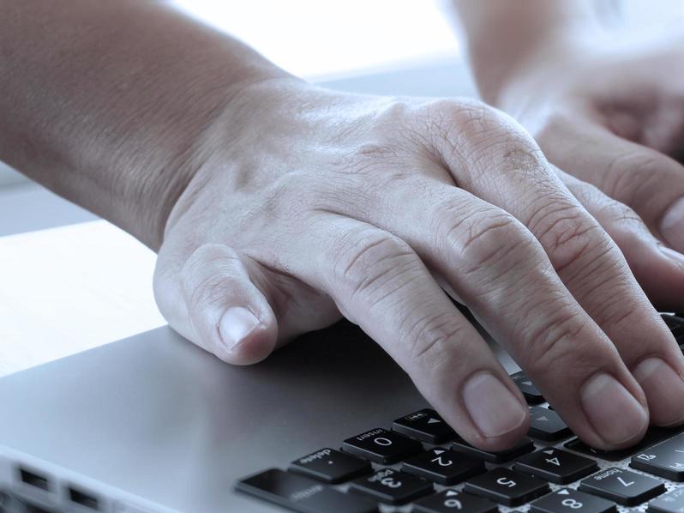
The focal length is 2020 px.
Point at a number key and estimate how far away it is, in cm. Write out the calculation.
Location: (573, 508)
Endpoints: (530, 505), (616, 510)
Size in pixels = √((616 - 530)² + (510 - 505)²) = 86 px
Actual size ≈ 2.5 cm
Depth = focal length × actual size / size in pixels = 2020 × 2.5 / 86 = 58.7 cm
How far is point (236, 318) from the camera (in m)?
0.679
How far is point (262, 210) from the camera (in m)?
0.732
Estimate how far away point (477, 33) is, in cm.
110.5
